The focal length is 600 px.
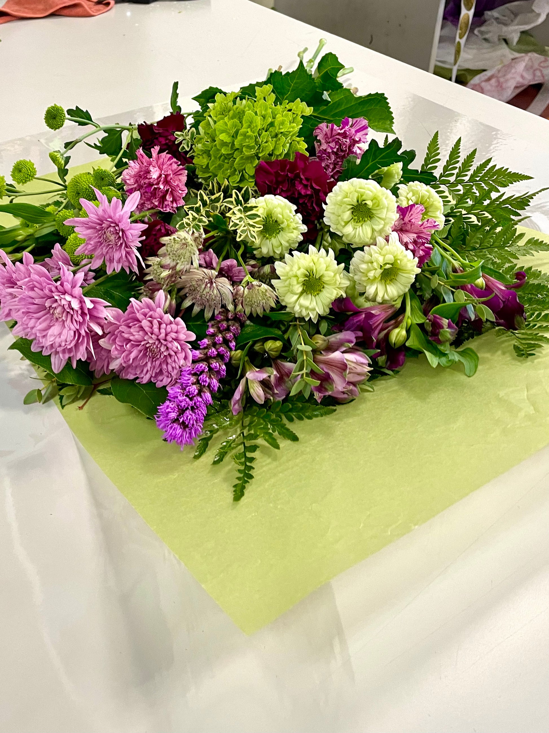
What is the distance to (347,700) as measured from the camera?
0.41m

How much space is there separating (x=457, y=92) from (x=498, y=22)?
47.4 inches

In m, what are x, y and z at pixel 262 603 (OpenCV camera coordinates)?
(-0.01, 0.17, 0.43)

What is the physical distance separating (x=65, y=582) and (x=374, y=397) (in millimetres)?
315

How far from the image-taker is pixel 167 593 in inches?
18.0

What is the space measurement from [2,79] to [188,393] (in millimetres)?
1181

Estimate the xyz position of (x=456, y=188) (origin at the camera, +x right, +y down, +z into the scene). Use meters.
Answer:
(0.22, -0.21, 0.72)

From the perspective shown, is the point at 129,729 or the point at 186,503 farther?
the point at 186,503

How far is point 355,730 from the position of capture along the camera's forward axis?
0.39m

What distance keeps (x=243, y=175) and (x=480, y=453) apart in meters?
0.34

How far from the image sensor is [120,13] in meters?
1.70

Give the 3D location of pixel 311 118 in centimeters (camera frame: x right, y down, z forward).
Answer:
(4, -28, 68)

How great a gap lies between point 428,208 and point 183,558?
0.41 metres

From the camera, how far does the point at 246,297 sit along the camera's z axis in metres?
0.54

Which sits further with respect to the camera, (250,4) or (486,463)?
(250,4)

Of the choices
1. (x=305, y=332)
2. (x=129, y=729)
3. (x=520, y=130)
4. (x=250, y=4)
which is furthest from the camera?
(x=250, y=4)

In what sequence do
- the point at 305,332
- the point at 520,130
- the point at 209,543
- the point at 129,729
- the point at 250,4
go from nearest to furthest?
the point at 129,729 → the point at 209,543 → the point at 305,332 → the point at 520,130 → the point at 250,4

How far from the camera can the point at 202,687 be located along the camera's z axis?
16.2 inches

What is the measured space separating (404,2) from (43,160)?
164cm

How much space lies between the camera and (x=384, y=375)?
0.60 m

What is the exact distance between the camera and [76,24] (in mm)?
1633

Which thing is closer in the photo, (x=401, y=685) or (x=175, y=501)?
(x=401, y=685)

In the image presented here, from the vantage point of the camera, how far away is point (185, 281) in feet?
1.76
